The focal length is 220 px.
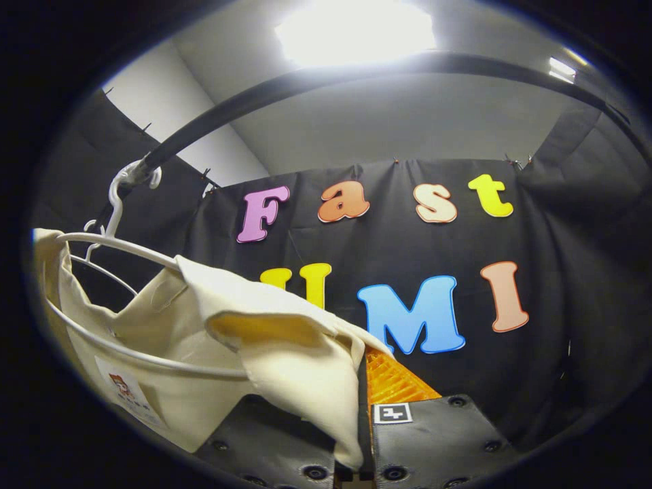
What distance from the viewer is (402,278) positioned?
27.10 inches

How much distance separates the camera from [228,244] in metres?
0.974

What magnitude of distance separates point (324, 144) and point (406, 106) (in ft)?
3.359

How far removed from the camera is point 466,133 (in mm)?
1647

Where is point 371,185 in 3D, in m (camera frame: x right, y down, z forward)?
(0.198, -0.304, 0.937)

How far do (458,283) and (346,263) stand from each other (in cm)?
40.3

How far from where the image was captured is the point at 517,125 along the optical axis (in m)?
1.238

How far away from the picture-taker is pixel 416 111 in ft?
5.284

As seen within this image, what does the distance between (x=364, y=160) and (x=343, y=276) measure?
2.103 m

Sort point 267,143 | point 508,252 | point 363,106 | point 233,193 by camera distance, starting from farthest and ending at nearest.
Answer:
point 267,143, point 363,106, point 233,193, point 508,252

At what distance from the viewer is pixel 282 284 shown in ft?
2.625

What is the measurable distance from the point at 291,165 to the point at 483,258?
8.269ft

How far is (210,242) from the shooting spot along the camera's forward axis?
97.9 cm

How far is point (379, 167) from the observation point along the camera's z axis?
0.997 meters

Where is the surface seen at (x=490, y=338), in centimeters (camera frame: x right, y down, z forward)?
(51.9, 34.9, 48.9)

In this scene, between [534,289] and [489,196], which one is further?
[489,196]

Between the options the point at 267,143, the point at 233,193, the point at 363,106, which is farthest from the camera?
the point at 267,143

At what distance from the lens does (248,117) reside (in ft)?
6.254

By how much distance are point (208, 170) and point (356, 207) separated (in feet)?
3.526

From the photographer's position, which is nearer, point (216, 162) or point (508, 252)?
point (508, 252)

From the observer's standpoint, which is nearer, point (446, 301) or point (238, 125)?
point (446, 301)

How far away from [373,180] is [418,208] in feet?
0.891

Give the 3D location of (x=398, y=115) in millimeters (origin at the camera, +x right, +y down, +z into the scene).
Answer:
(654, -1465, 1707)
